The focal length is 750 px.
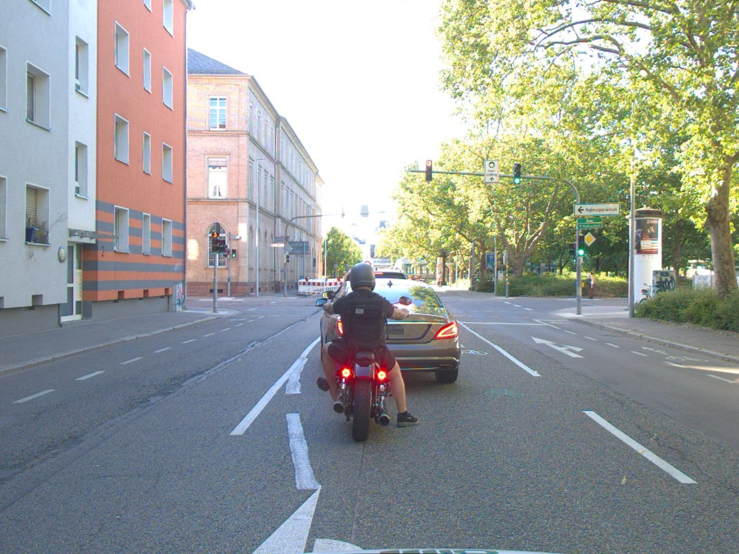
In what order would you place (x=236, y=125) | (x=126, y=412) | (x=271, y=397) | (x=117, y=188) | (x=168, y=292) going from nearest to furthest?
1. (x=126, y=412)
2. (x=271, y=397)
3. (x=117, y=188)
4. (x=168, y=292)
5. (x=236, y=125)

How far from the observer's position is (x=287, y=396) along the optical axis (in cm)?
955

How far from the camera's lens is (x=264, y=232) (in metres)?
55.3

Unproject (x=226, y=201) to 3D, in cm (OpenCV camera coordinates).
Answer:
(-923, -461, 4845)

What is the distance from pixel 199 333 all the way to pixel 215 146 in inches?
1184

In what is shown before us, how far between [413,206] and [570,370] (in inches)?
2547

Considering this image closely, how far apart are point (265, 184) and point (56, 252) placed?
125ft

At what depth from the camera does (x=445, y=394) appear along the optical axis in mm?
9439

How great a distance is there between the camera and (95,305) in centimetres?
2236

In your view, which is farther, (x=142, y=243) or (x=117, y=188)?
(x=142, y=243)

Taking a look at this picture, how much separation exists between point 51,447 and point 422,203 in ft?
236

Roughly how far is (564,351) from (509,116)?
34.3ft

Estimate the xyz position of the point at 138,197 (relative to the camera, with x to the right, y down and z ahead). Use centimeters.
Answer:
(-784, -258, 2563)

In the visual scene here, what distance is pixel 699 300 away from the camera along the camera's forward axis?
21.0 metres

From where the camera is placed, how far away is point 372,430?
6.70 m

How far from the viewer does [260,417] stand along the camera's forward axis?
8.25 m

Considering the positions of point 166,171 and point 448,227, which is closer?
point 166,171

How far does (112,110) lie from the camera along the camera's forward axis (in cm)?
2316

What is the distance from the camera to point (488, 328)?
71.6ft

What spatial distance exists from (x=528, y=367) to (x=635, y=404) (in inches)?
141

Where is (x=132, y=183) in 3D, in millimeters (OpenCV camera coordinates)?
(-7857, -2945, 25104)

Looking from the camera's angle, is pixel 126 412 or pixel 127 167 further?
pixel 127 167

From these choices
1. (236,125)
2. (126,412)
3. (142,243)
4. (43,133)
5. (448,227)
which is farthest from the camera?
(448,227)
